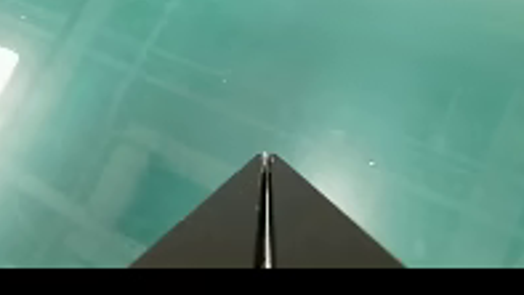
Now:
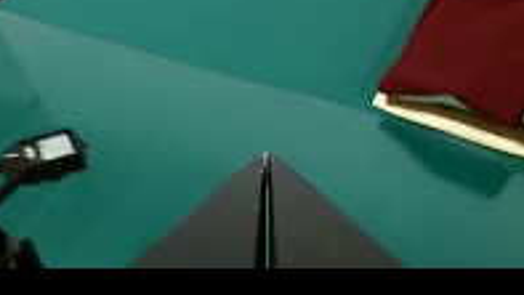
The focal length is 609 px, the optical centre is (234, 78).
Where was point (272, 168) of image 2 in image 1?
on the gripper
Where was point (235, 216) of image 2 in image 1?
on the gripper
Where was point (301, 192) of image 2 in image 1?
on the gripper
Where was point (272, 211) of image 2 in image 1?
on the gripper
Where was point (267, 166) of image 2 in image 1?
on the gripper
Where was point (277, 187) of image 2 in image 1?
on the gripper
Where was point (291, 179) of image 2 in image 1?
on the gripper
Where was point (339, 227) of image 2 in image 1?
on the gripper
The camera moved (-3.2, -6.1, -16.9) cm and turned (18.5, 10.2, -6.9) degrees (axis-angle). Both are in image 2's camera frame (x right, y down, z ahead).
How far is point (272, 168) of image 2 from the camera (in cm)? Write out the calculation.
In image 1: it moves with the camera, so can't triangulate
Depth by eye ~ 15.7 cm
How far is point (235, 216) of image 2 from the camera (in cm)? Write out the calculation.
In image 1: it moves with the camera, so can't triangulate
Depth by eye ~ 12.5 cm
